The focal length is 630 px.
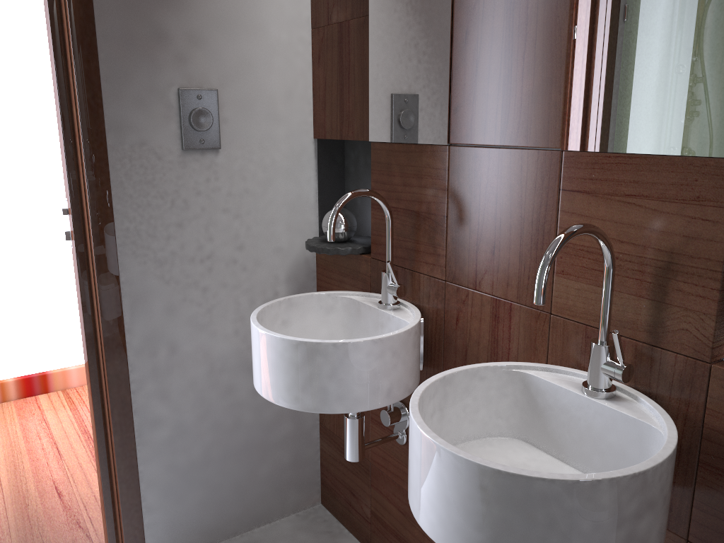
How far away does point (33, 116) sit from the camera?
2.89m

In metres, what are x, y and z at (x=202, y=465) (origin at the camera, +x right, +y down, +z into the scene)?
(-0.49, 0.60, 1.94)

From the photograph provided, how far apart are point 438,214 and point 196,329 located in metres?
0.81

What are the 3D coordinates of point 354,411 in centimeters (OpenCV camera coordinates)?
(-2, 31, 138)

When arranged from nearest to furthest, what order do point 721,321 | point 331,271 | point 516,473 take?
point 516,473 → point 721,321 → point 331,271

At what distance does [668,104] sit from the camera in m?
0.98

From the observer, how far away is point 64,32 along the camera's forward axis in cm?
156

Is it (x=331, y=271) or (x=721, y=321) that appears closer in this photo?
(x=721, y=321)

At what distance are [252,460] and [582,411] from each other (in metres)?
1.25

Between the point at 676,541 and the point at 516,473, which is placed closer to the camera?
the point at 516,473

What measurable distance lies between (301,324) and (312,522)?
32.3 inches

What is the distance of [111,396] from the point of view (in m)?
1.74

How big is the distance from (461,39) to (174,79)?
78 cm

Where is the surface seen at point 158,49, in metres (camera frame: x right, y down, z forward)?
(-0.53, -0.58, 1.63)

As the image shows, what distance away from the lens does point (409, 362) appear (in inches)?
56.7

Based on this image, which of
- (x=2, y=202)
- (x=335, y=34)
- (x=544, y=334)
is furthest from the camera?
(x=2, y=202)

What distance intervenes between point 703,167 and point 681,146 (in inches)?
1.8

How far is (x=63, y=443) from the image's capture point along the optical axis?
2.64 meters

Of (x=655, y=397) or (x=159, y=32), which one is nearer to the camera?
(x=655, y=397)

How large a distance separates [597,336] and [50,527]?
190 centimetres

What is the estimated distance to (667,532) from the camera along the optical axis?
3.56 ft

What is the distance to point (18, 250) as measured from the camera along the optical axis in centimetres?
296

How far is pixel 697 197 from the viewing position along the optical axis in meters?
0.97
